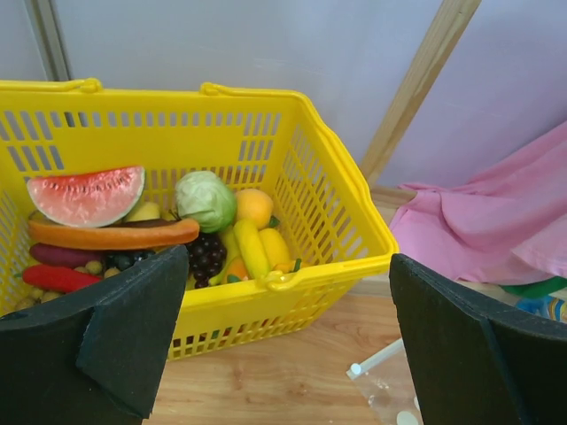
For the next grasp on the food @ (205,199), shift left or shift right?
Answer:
Left.
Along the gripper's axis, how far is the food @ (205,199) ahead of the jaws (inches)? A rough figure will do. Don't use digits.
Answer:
Ten inches.
